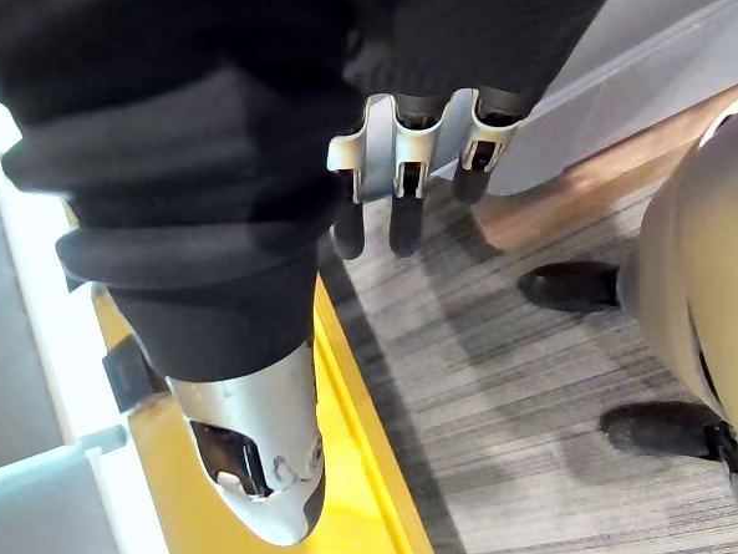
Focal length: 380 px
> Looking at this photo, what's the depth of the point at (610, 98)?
10.0 inches
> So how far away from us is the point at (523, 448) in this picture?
23.2 inches
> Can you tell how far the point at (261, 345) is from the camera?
2.3 inches
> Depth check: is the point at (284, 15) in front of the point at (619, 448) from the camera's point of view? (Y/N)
Y
